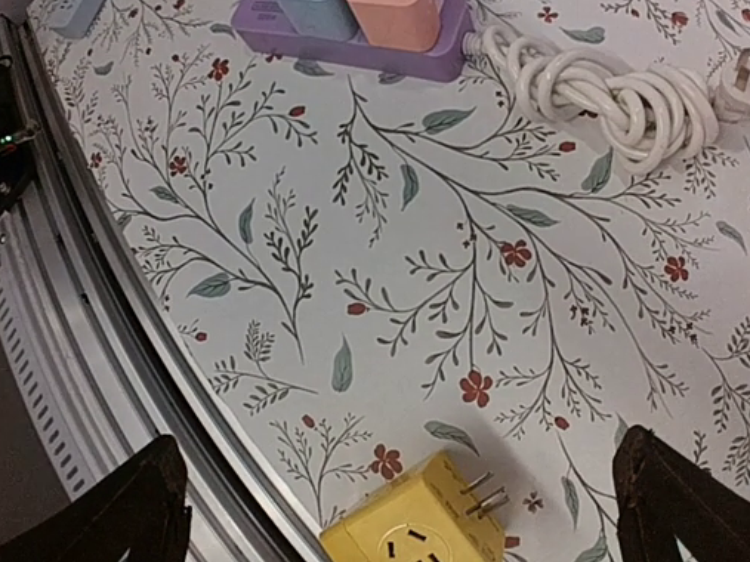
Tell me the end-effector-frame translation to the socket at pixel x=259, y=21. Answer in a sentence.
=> Move 8.9cm left, 6.8cm up and 27.4cm forward.
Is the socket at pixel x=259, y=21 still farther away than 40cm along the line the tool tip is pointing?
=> No.
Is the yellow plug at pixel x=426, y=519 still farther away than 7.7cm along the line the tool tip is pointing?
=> No.
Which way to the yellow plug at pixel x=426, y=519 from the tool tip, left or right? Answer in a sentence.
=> I'd say right.
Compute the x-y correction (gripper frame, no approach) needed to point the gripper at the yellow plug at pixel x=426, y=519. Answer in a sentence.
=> Move 1.2cm right and 10.6cm down.
